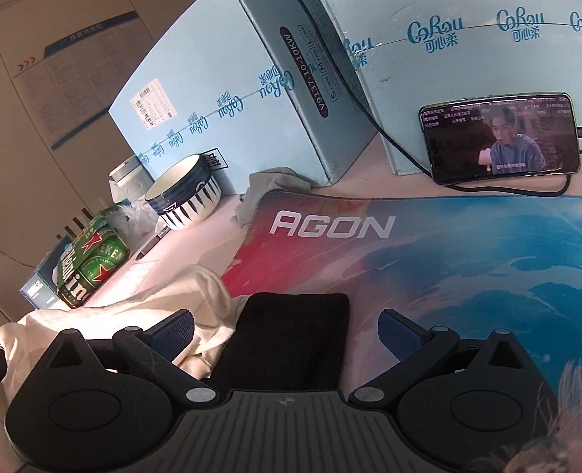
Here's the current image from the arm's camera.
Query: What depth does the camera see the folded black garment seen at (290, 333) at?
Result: 6.8in.
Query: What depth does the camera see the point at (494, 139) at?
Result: 7.7in.
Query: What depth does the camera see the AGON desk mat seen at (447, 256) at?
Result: 7.0in.
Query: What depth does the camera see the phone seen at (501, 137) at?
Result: 7.5in.
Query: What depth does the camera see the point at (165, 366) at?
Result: 2.6in.
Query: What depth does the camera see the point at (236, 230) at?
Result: 13.9in.
